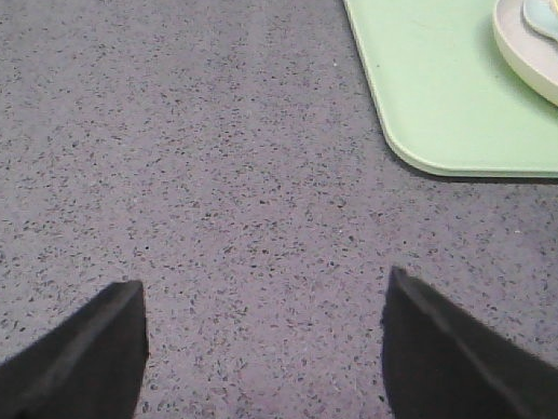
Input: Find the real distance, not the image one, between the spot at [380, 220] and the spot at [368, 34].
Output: roughly 19.0 cm
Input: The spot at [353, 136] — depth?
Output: roughly 34.1 cm
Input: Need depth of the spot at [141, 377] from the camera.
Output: roughly 11.1 cm
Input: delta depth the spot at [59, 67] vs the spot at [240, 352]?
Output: roughly 11.6 cm
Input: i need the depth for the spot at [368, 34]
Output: roughly 41.9 cm
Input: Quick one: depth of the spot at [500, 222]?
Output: roughly 30.7 cm
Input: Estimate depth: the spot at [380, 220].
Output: roughly 29.7 cm
